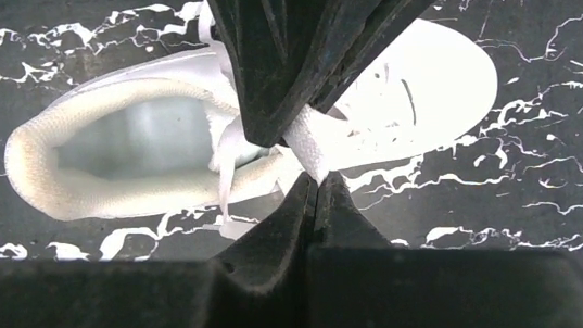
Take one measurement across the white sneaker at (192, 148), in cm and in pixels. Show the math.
Real size ≈ 26.9 cm
Endpoints: (24, 199), (489, 60)
Size in the image = √((489 − 24)² + (199 − 60)²) = 485 px
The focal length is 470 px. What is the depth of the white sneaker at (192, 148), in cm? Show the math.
Distance = focal length × real size / size in the image = 470 × 26.9 / 485 = 26.1 cm
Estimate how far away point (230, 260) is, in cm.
7.9
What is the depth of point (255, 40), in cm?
14.2
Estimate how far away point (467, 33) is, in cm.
36.0
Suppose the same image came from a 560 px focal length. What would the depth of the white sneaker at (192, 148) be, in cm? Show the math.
Distance = focal length × real size / size in the image = 560 × 26.9 / 485 = 31.1 cm
